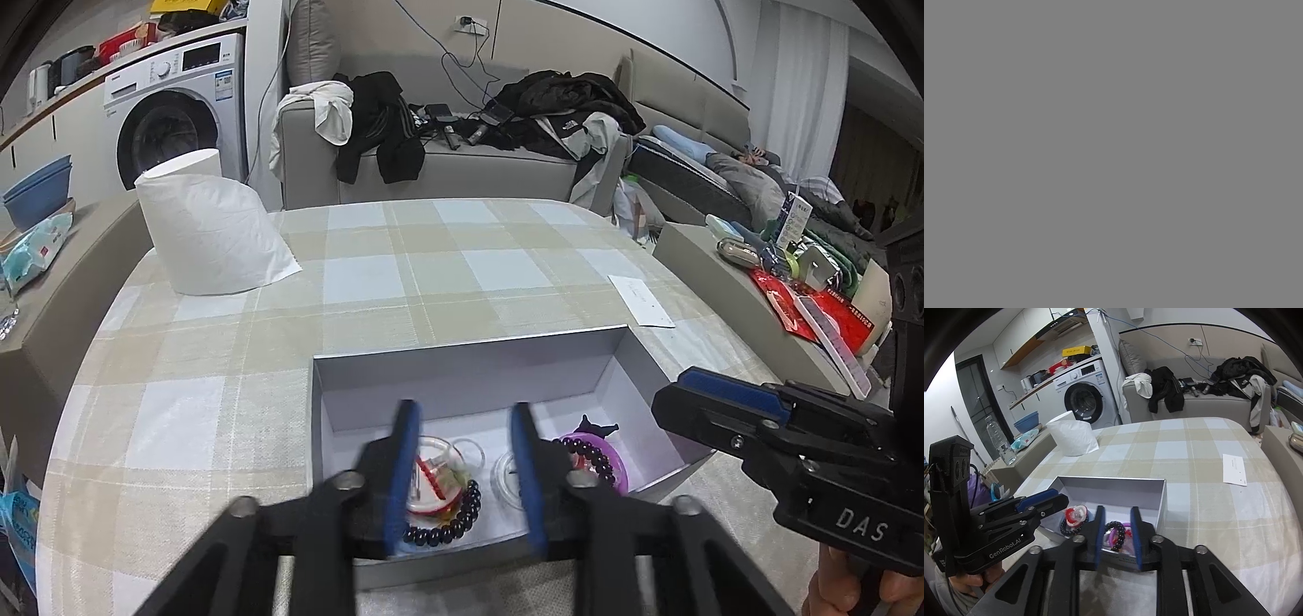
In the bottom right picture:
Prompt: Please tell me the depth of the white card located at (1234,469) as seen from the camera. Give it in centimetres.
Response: 21.2 cm

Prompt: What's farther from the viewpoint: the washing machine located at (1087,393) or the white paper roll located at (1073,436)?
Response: The washing machine

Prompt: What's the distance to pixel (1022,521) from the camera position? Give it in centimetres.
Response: 10.1 cm

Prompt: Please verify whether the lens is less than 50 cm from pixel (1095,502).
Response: Yes

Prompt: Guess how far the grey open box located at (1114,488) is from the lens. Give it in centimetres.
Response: 20.5 cm

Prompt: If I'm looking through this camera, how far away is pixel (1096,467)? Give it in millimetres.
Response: 346 mm

